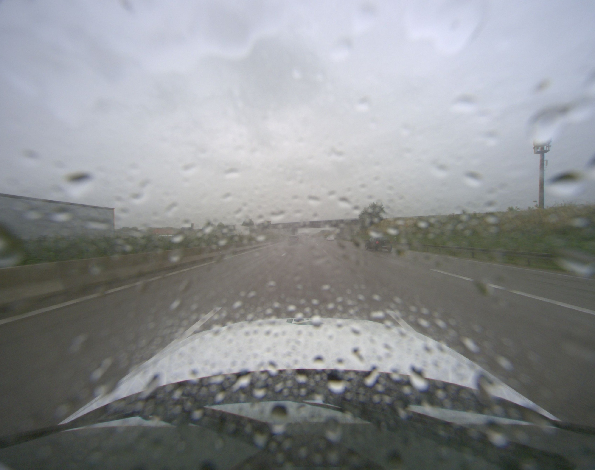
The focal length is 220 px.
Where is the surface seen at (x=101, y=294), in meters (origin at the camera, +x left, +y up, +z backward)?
(5.45, -1.62, -6.05)

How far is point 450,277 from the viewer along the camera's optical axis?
25.6ft

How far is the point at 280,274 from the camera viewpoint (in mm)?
8727

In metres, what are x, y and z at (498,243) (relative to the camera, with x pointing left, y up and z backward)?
(-15.53, -0.73, -17.57)

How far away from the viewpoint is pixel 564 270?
9708 millimetres

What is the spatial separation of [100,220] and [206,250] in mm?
13219

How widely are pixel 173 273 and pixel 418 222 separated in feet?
118

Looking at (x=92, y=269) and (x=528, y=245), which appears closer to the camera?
(x=92, y=269)

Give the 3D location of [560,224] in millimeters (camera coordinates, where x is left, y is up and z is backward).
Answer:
(-17032, 602, -14655)

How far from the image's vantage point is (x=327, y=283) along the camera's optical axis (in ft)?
23.5

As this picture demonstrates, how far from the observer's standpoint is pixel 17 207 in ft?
47.2

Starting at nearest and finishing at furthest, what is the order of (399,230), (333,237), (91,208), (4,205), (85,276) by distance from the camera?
1. (85,276)
2. (4,205)
3. (91,208)
4. (399,230)
5. (333,237)

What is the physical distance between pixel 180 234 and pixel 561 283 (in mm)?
16342

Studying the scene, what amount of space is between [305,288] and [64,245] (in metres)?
7.43

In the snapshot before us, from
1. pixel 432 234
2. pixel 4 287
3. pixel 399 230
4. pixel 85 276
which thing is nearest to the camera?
pixel 4 287

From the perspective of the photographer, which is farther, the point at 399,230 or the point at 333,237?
the point at 333,237

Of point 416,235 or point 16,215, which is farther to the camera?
point 416,235

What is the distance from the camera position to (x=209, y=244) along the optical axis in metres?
16.5

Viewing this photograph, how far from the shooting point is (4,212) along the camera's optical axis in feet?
42.6

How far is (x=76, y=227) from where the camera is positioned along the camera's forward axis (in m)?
18.0

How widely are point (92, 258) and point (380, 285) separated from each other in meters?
9.58

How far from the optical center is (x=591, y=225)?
12945mm

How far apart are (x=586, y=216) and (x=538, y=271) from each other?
8959mm
